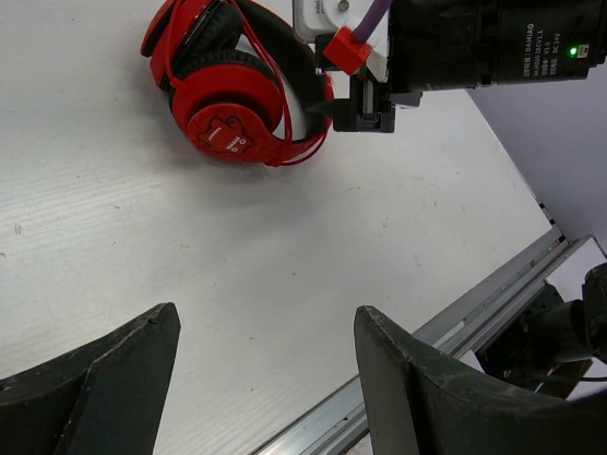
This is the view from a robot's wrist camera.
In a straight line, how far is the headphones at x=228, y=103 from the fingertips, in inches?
Around 8.1 in to the headphones at x=228, y=103.
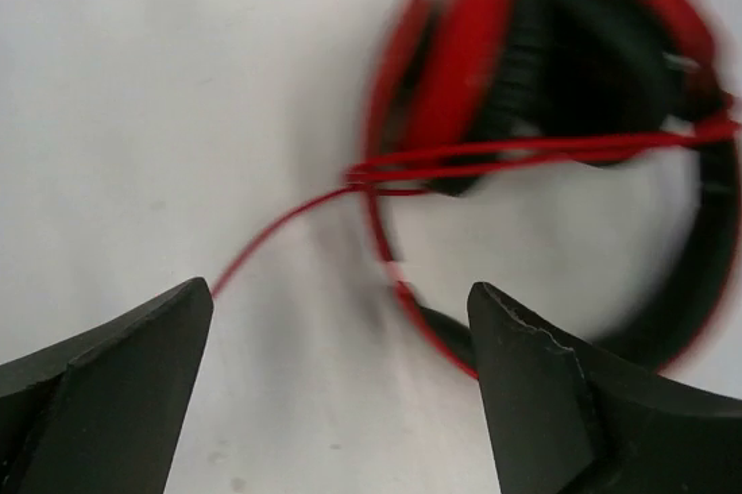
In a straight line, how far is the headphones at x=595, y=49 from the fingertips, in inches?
Around 5.2 in to the headphones at x=595, y=49.
